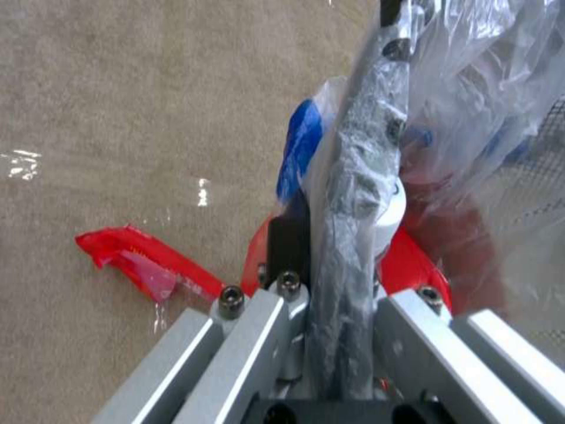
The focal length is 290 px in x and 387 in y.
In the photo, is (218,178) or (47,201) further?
(218,178)

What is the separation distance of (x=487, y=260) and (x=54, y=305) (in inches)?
18.10

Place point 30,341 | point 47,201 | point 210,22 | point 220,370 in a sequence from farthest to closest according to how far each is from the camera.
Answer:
point 210,22 > point 47,201 > point 30,341 > point 220,370

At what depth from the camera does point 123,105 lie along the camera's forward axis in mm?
481

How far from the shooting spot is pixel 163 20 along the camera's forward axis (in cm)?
57.5

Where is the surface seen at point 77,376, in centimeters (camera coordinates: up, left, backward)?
(-14.9, 24.4, -34.0)

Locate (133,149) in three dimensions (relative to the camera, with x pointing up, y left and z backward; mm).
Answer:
(73, 240, -463)

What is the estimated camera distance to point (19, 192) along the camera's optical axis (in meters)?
0.376

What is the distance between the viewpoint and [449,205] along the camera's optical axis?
217 millimetres

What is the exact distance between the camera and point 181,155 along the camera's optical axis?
497 mm

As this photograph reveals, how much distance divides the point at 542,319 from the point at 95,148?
53.6 cm

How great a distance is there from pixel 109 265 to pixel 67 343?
8.2 cm

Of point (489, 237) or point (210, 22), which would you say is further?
point (210, 22)

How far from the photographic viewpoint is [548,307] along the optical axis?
0.189 metres

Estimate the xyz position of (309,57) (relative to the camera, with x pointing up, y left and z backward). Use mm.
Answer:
(303, -74, -761)

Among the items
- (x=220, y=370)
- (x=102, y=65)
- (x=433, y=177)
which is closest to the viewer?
(x=220, y=370)

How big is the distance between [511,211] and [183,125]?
48.0 centimetres

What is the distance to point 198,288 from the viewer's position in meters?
0.417

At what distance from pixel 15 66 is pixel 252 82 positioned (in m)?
0.395

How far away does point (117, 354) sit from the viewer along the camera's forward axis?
1.195 ft

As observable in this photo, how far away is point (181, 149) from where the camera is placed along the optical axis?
0.501 m

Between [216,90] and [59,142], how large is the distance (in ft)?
0.899

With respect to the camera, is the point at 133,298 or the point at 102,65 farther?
the point at 102,65
